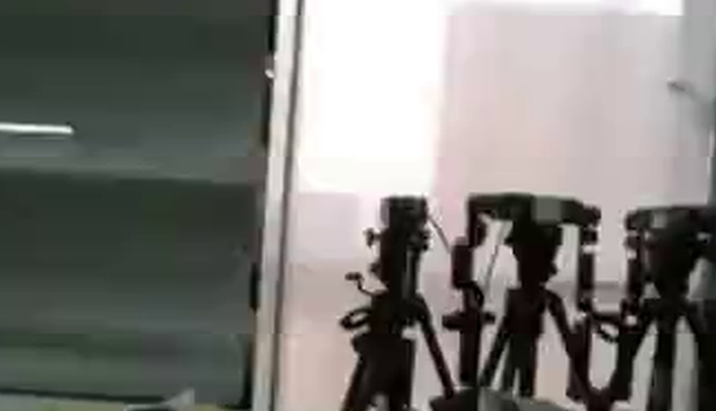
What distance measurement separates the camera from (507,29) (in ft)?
6.080

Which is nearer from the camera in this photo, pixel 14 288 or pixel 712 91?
pixel 14 288

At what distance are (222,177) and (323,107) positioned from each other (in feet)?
1.209

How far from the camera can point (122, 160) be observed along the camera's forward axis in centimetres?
153.8

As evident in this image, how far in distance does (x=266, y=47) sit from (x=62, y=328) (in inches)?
28.03

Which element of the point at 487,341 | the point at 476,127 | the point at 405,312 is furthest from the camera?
the point at 476,127

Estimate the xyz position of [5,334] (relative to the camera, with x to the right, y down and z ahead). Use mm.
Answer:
(-645, 235, 1295)

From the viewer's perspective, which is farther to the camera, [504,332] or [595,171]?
[595,171]

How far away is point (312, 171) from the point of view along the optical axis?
1.760 meters

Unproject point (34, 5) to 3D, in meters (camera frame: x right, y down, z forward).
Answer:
(-0.692, -0.425, 1.562)

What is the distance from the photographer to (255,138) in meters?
1.586

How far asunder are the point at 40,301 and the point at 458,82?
109.3cm

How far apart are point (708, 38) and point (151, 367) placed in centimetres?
157.1

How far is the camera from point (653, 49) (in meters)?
1.890

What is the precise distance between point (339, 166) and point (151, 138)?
0.447m

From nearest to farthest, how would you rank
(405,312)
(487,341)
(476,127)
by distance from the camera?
(405,312) → (487,341) → (476,127)

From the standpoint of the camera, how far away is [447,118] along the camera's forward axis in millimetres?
1827

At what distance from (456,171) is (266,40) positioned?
0.568 meters

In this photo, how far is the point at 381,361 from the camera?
1.280 m

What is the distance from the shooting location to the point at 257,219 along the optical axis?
5.029 feet

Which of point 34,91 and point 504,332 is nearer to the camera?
point 504,332

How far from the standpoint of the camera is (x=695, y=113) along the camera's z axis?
1.898 metres

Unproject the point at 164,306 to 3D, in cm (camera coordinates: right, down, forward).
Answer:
(-41.2, 21.4, 153.0)
